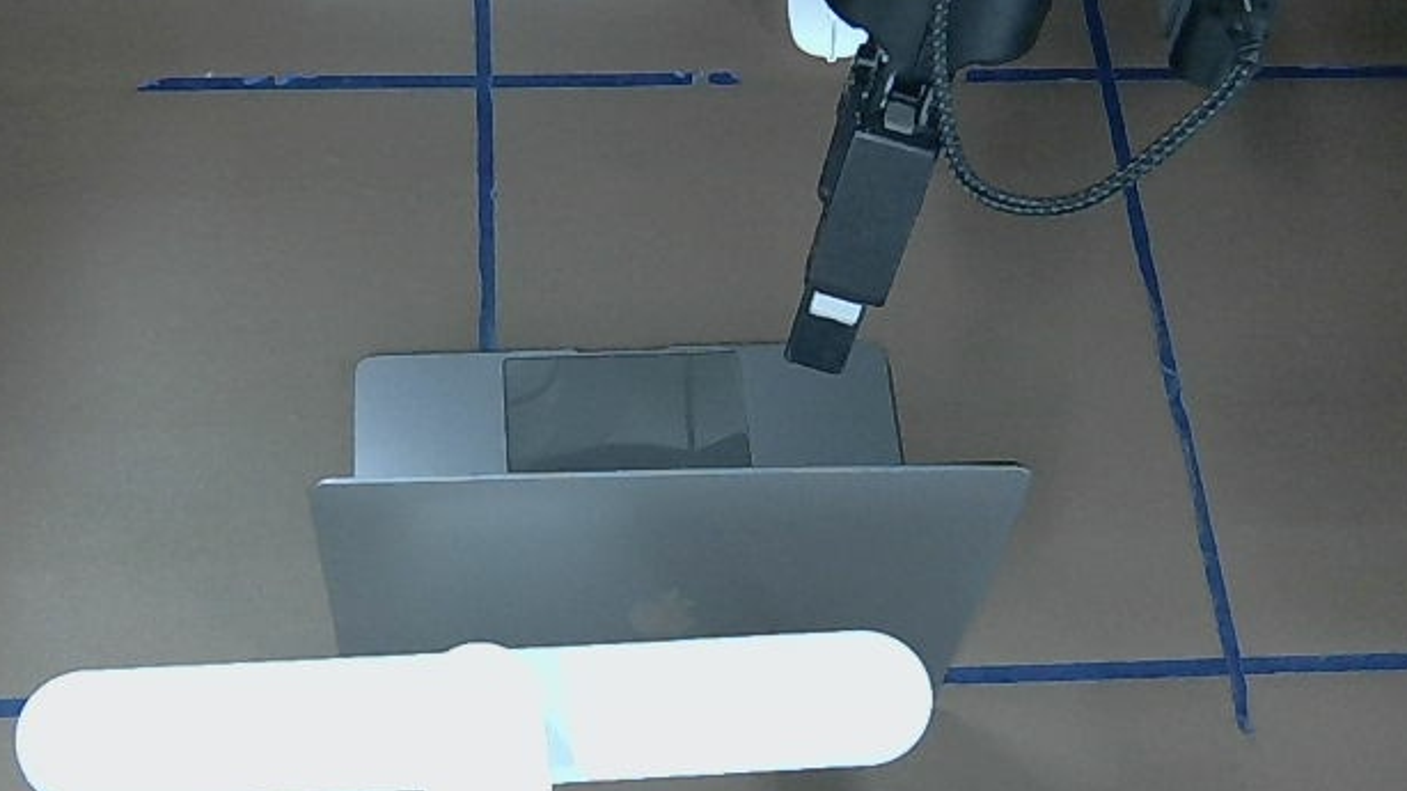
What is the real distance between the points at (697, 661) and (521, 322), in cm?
46.7
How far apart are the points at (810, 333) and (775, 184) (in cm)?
45.3
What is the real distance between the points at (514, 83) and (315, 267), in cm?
18.1
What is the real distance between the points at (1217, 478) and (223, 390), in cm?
57.2
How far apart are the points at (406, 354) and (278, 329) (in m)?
0.076
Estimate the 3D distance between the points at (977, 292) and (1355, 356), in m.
0.228
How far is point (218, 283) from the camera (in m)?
0.930
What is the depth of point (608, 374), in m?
0.904
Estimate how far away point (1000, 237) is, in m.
0.967
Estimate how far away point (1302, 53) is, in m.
1.038
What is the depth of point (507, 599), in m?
0.722
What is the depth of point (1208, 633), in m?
0.872
